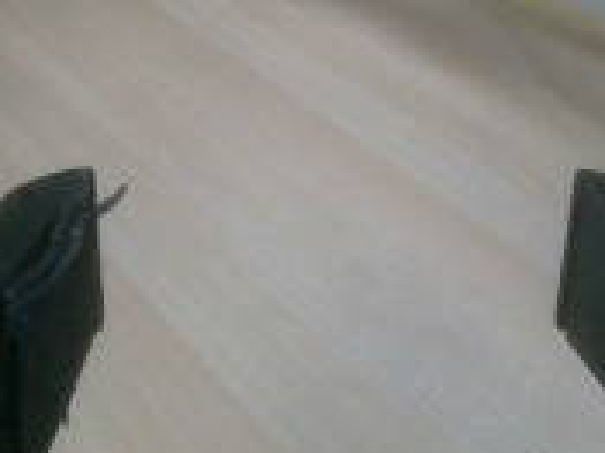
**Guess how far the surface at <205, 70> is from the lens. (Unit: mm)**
Looks like 265 millimeters.

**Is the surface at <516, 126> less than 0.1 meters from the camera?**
No.

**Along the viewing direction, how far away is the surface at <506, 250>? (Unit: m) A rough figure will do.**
The depth is 0.21 meters.

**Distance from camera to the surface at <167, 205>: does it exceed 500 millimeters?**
No.

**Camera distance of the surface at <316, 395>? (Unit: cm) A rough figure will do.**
I'd estimate 20 centimeters.

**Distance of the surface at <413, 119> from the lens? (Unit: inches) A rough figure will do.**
Roughly 9 inches from the viewpoint.

